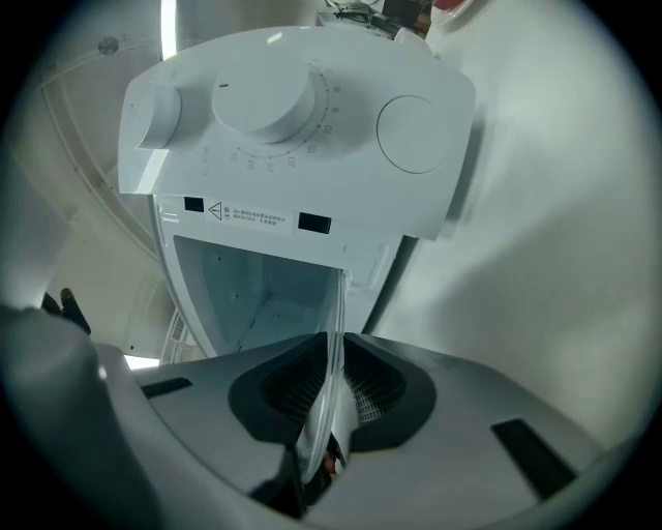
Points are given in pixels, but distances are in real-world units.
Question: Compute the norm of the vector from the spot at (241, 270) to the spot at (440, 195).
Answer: Best guess: 35.2 cm.

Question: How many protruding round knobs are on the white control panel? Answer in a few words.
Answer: Two knobs.

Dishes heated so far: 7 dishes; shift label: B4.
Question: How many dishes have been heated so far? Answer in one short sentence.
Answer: So far, 7 dishes have been heated.

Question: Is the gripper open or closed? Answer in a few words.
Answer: It looks mostly closed.

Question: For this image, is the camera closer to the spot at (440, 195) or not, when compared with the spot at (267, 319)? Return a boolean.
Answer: True

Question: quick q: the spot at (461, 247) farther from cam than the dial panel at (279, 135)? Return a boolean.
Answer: True

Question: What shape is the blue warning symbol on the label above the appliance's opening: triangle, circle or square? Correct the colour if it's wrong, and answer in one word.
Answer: Black

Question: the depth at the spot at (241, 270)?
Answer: I'd say 30.8 cm.

